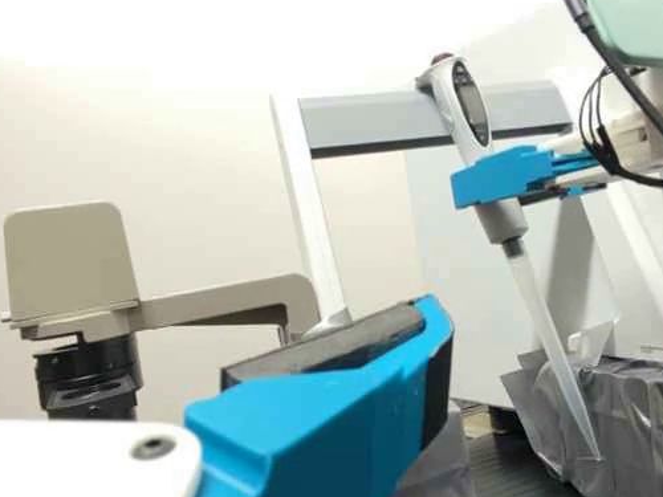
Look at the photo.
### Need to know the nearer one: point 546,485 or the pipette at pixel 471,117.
the pipette at pixel 471,117

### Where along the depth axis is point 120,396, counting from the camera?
12.6in

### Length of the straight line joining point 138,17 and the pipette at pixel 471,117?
35.9in

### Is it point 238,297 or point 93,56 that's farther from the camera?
point 93,56

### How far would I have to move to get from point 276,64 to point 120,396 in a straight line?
39.9in

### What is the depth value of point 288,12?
49.0in

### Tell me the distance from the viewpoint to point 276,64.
48.0in

